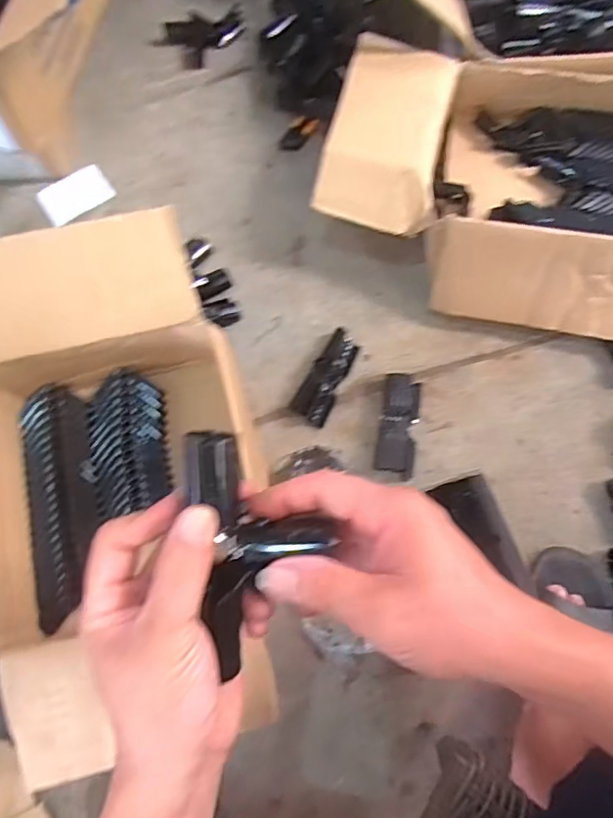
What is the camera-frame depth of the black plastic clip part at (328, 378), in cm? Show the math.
Opposite edges: (347, 330), (298, 416)
Real size parallel to the image plane ≈ 13.6 cm
Size in the image = √((347 − 298)² + (416 − 330)²) = 99 px
Focal length ≈ 560 px
Depth = focal length × real size ÷ size in the image = 560 × 13.6 ÷ 99 = 76.9 cm
